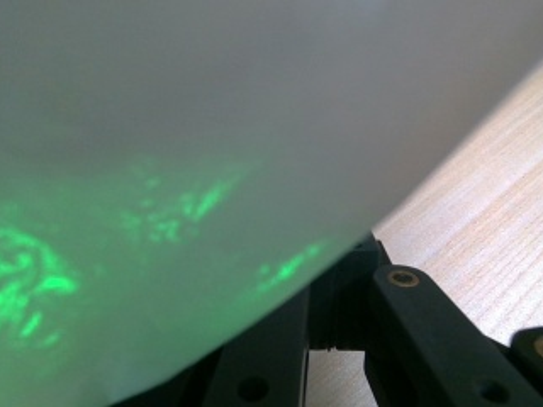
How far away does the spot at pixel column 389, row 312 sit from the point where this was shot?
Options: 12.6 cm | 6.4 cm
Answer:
6.4 cm
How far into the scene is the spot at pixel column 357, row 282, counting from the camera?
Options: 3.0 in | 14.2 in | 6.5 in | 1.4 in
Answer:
3.0 in
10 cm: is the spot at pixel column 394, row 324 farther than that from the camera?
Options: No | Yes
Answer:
No
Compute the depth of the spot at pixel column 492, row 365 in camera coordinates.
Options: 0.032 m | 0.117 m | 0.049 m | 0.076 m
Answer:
0.049 m
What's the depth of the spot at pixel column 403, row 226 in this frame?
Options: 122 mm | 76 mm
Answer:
122 mm
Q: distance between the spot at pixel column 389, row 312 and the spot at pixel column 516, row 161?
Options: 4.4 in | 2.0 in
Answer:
4.4 in
